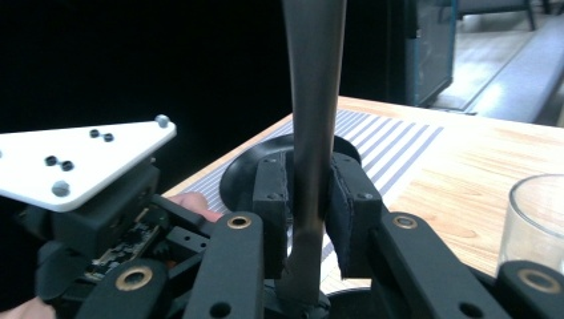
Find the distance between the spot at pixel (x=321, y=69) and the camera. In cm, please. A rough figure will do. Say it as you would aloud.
seven centimetres
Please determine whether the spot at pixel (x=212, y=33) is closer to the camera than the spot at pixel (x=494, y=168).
nope
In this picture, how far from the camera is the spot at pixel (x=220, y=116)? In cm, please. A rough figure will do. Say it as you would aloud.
one hundred twenty-one centimetres
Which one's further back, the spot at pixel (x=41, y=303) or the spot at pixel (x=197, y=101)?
the spot at pixel (x=197, y=101)
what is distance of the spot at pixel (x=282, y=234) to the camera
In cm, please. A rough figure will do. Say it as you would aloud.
eight centimetres
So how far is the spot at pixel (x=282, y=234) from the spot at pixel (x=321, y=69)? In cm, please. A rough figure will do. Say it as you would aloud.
four centimetres
